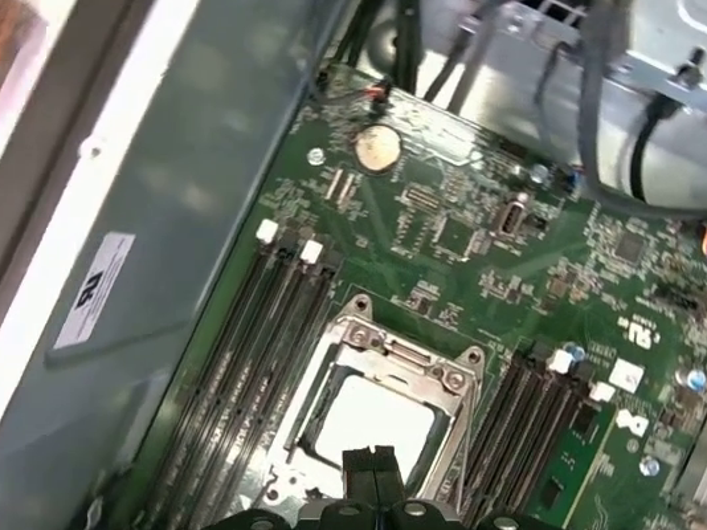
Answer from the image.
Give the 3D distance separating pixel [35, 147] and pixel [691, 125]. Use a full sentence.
The distance separating pixel [35, 147] and pixel [691, 125] is roughly 27.8 cm.

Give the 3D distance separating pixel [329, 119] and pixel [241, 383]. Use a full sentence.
The distance separating pixel [329, 119] and pixel [241, 383] is roughly 12.5 cm.

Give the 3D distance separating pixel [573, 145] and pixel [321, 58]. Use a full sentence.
The distance separating pixel [573, 145] and pixel [321, 58] is roughly 12.6 cm.

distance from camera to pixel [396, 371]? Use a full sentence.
The distance between the lens and pixel [396, 371] is 22.9 cm.

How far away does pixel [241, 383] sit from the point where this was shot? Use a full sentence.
Relative to the camera, pixel [241, 383] sits at a depth of 23.3 cm.

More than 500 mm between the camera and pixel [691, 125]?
Nope

